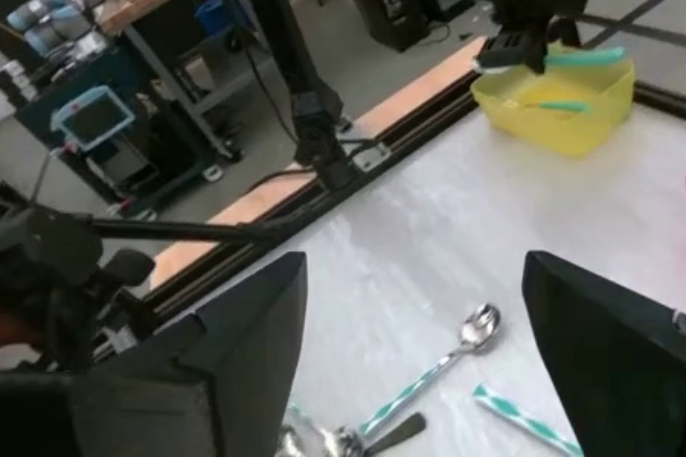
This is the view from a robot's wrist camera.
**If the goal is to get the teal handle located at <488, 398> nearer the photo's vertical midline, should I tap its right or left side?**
right

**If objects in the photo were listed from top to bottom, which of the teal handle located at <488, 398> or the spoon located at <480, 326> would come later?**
the teal handle

